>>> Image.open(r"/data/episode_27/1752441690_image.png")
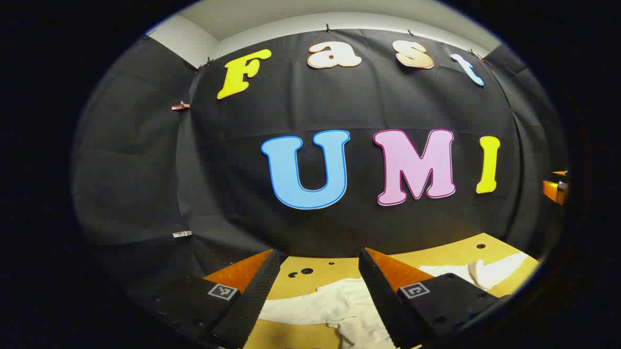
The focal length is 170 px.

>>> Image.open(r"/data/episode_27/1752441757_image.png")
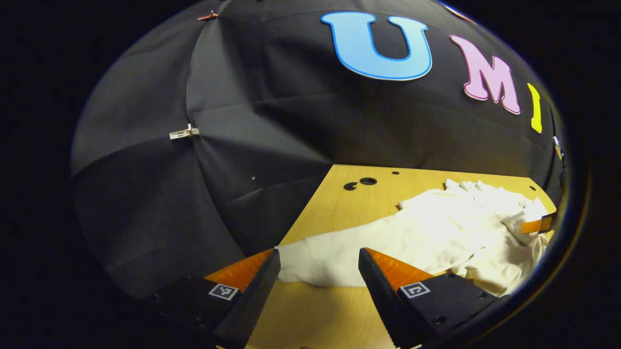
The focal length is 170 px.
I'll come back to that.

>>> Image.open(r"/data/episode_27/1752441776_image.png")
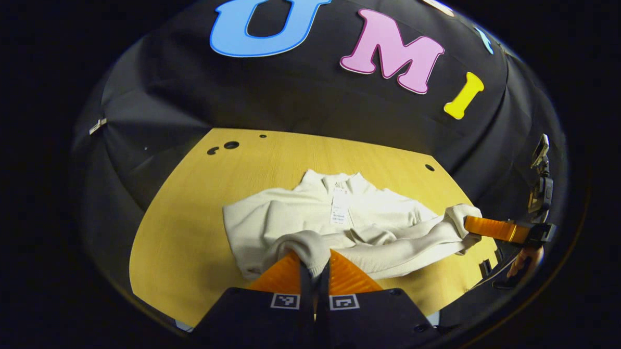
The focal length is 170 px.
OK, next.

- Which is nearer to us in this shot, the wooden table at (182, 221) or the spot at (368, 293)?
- the spot at (368, 293)
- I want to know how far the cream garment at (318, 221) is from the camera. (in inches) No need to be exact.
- 14 inches
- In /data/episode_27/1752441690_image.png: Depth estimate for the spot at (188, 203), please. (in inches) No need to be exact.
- 24 inches
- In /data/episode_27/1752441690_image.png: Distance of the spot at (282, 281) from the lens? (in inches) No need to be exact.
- 21 inches
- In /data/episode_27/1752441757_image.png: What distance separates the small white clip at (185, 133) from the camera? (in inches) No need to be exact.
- 15 inches
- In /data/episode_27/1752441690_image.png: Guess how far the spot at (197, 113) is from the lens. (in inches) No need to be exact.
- 25 inches
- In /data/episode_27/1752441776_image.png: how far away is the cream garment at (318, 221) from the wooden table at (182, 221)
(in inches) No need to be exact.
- 12 inches
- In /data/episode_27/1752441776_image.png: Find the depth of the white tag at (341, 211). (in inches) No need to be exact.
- 15 inches
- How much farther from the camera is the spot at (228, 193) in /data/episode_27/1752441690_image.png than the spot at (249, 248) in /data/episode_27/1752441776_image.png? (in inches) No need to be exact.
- 17 inches
